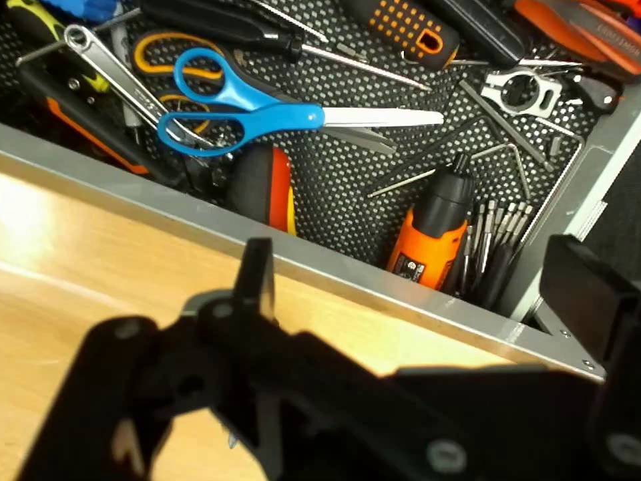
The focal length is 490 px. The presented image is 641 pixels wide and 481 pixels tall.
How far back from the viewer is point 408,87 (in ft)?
1.207

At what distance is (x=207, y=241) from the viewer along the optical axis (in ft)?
0.968

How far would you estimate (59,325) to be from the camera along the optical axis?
0.315 meters

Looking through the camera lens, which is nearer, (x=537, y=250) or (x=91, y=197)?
(x=91, y=197)

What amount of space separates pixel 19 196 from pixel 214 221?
0.109m

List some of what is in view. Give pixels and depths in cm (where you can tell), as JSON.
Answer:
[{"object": "drawer", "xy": [617, 149]}, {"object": "grey rail", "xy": [128, 201], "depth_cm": 29.9}]

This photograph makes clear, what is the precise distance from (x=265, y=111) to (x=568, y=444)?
324 mm

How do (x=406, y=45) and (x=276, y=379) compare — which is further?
(x=406, y=45)

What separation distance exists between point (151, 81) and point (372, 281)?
22.2 centimetres

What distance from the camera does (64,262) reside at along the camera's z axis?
0.299m

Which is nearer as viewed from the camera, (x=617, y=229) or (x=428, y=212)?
(x=428, y=212)

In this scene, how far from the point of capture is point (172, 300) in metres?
0.303

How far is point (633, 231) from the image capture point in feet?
3.922

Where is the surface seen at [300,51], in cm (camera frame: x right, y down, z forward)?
(-1.4, -13.8, 35.9)

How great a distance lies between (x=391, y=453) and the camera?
0.068m

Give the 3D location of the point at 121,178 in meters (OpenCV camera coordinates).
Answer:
(-0.127, -0.040, 0.319)

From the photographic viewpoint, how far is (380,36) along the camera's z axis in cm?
34.5

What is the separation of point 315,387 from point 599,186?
336 millimetres
